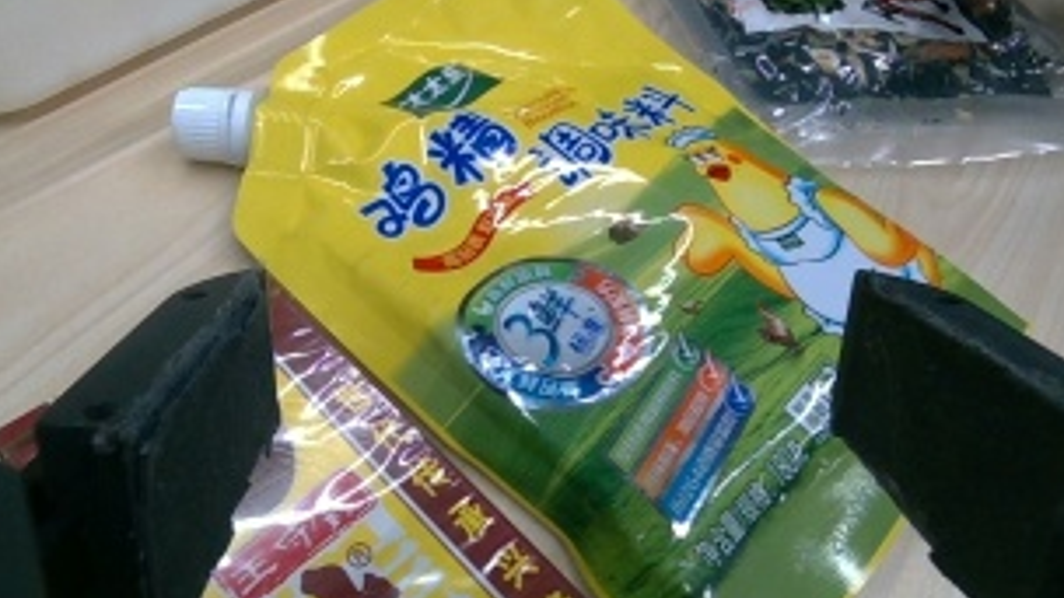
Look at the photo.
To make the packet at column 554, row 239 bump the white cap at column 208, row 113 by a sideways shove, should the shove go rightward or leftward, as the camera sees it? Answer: leftward
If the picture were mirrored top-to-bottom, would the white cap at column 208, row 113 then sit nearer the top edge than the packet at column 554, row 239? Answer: no
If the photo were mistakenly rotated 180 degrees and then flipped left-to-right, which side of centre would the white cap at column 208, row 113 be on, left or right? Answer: left
